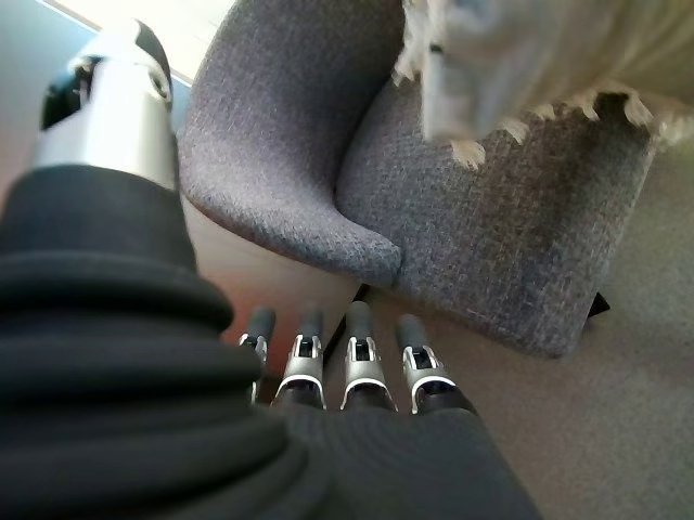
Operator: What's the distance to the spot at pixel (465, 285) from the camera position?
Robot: 42.7 cm
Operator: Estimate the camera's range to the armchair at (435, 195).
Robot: 51.6 cm
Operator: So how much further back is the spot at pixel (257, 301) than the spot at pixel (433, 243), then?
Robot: 62.4 cm
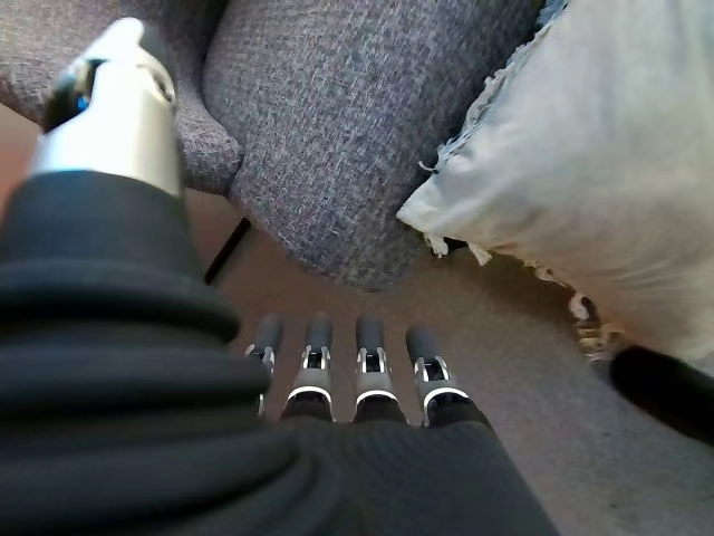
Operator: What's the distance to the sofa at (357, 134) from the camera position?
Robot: 30.6 cm
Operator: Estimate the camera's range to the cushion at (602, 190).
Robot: 25.6 cm
